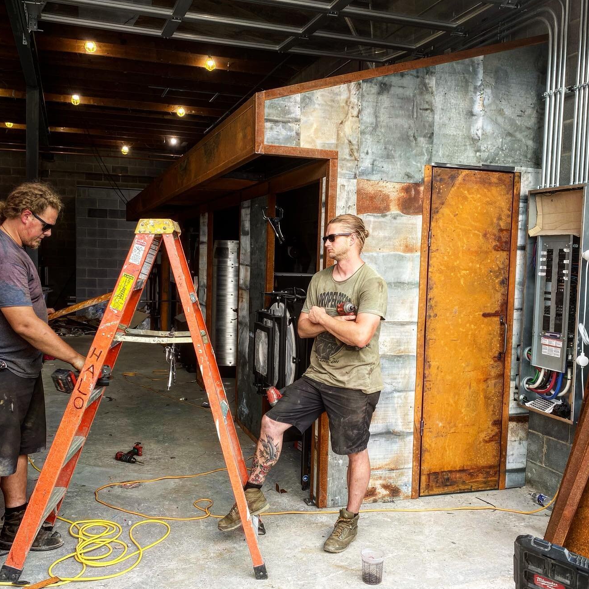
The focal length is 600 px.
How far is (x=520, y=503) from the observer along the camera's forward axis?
3590 millimetres

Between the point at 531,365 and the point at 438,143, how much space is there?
1.48 metres

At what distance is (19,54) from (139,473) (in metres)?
3.17

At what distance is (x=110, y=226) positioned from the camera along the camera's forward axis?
12.1m

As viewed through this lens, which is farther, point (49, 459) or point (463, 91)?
point (463, 91)

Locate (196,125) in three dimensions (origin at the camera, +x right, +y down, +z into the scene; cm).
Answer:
(-131, -225, 800)

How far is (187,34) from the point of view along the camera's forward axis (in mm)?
4379

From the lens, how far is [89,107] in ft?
23.5

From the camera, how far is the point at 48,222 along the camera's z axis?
2.86 meters

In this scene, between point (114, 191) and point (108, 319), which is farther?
point (114, 191)

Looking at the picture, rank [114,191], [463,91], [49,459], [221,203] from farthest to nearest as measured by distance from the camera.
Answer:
[114,191] > [221,203] > [463,91] > [49,459]

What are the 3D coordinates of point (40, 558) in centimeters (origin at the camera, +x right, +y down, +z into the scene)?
(-120, 125, 282)

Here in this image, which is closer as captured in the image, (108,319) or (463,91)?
(108,319)

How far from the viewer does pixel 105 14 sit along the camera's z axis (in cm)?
404

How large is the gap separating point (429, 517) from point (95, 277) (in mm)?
10105

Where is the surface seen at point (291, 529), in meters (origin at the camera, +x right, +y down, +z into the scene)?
(-0.02, 1.26, 3.19)

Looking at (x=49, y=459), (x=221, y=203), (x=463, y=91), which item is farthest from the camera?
(x=221, y=203)

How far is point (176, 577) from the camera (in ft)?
8.81

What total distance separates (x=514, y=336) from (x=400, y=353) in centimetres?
80

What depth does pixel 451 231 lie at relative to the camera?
11.9 feet

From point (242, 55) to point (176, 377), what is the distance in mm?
3708

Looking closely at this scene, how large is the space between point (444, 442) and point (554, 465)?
2.19 feet

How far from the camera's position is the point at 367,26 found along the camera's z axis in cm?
442
